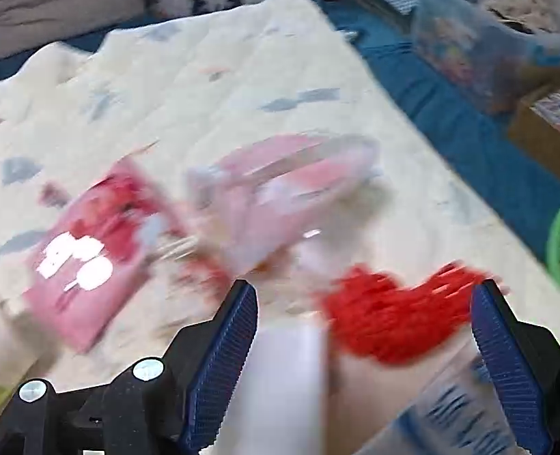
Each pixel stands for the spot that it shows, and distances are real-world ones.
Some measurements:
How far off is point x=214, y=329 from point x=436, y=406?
141 mm.
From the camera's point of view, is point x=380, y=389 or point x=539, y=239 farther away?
Point x=539, y=239.
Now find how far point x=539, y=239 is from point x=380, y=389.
619 mm.
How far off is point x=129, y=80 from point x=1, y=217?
212 mm.
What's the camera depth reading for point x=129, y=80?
433 mm.
